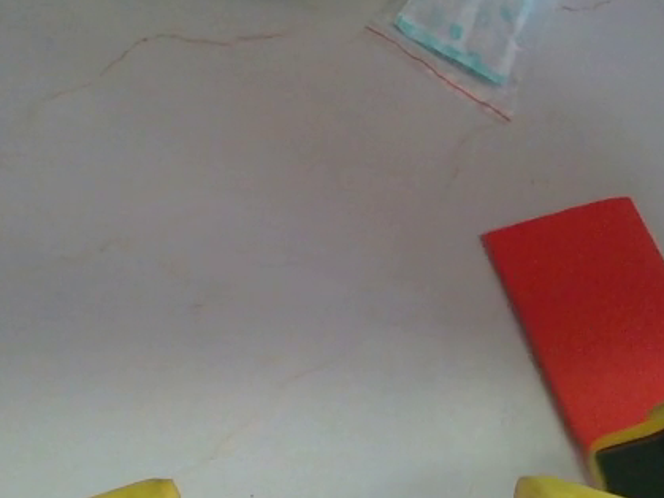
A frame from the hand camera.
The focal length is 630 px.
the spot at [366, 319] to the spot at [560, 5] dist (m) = 0.253
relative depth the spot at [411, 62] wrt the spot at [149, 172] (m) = 0.070
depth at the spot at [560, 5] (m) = 0.387
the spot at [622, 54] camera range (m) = 0.387
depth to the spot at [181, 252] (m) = 0.249
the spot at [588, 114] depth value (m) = 0.355
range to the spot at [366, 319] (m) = 0.261
